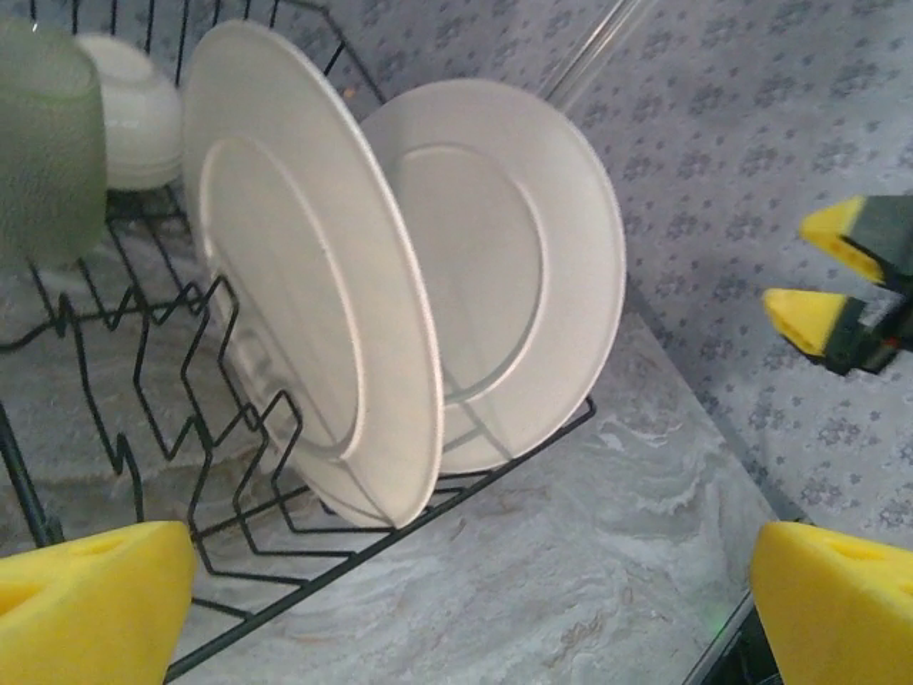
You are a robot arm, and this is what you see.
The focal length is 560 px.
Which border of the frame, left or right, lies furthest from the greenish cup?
right
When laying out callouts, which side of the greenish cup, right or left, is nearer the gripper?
right
